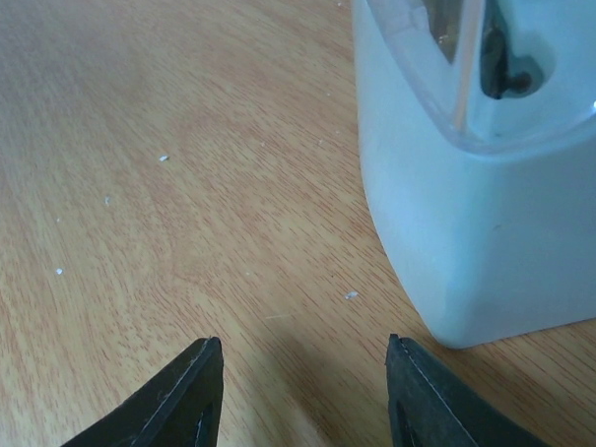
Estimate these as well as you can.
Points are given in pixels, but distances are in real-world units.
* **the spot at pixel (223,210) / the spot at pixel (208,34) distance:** 12 cm.
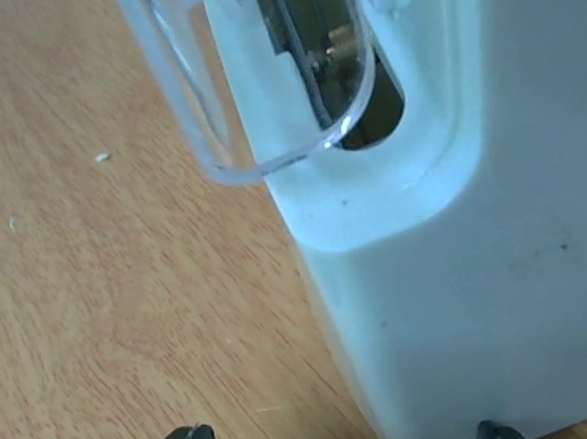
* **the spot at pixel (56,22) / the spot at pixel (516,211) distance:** 20 cm.
